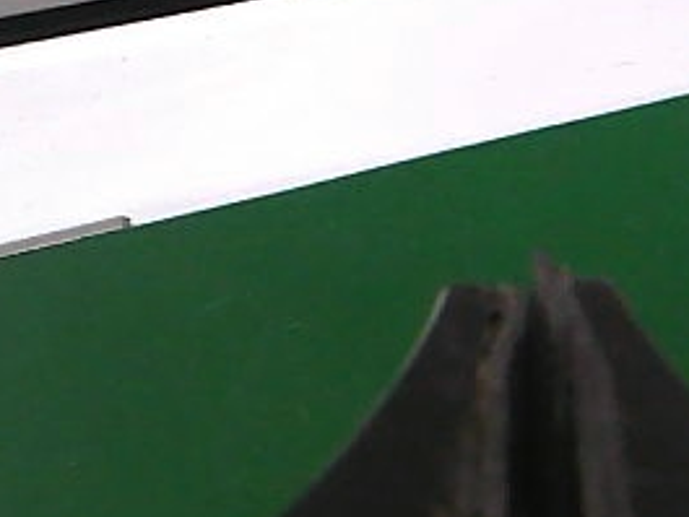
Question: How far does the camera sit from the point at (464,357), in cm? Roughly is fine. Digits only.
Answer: 10

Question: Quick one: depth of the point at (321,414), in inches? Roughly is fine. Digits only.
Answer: 13

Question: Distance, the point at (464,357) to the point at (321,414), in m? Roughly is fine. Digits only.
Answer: 0.24

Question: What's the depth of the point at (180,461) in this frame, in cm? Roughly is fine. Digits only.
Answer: 34

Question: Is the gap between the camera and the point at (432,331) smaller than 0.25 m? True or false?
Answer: true

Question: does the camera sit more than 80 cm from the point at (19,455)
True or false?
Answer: false

